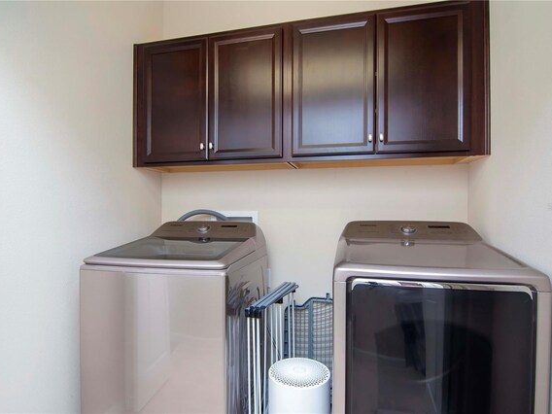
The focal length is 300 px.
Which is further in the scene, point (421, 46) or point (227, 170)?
point (227, 170)

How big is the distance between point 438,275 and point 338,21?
1.24 meters

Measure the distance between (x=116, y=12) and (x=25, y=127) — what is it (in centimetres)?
86

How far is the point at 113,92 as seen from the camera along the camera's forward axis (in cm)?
157

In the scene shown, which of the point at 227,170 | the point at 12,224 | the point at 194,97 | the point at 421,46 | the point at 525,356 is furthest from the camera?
the point at 227,170

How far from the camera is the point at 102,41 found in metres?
1.49

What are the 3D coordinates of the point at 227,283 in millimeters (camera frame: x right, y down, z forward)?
(-180, 286, 1132)

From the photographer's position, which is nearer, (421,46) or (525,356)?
(525,356)

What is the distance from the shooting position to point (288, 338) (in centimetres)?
175

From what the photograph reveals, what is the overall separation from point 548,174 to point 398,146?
0.58 m

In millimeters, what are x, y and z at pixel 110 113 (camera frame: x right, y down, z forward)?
(-856, -484, 1551)

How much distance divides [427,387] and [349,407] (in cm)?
26

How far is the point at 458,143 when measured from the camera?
1.34 meters

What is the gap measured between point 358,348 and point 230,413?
1.81 ft

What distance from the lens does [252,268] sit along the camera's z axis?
4.75ft

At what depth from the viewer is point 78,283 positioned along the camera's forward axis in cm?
135

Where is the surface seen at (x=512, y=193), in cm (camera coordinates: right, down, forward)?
(87, -5, 113)

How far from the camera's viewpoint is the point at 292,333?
176 cm

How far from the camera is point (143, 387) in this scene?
1.16 m

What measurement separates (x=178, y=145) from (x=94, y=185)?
46 cm

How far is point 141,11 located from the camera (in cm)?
179

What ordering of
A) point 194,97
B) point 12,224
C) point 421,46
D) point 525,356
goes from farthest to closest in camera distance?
point 194,97 → point 421,46 → point 12,224 → point 525,356

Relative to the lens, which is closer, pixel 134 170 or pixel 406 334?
pixel 406 334
